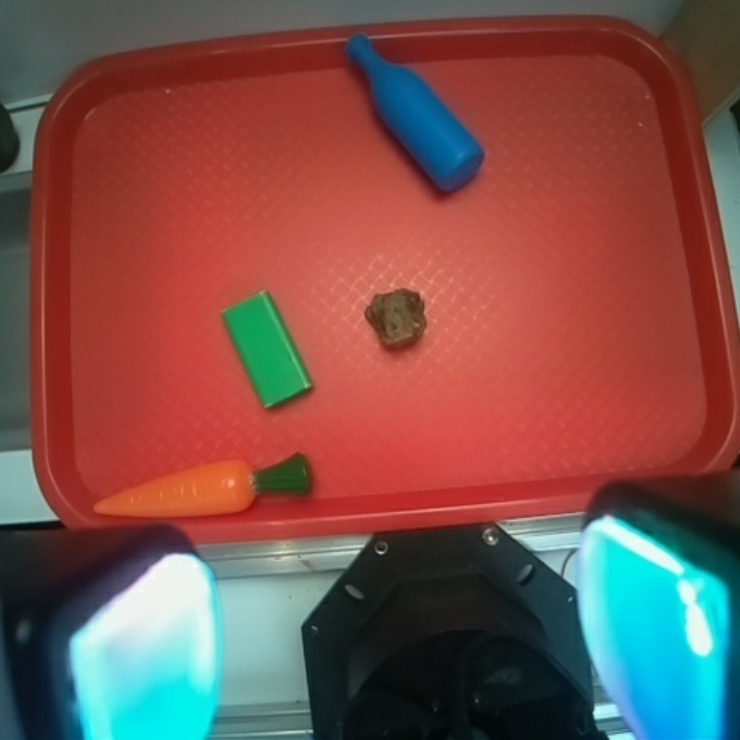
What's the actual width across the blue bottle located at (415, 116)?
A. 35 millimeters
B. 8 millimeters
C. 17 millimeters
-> A
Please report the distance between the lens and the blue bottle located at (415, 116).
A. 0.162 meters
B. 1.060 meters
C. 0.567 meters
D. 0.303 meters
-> D
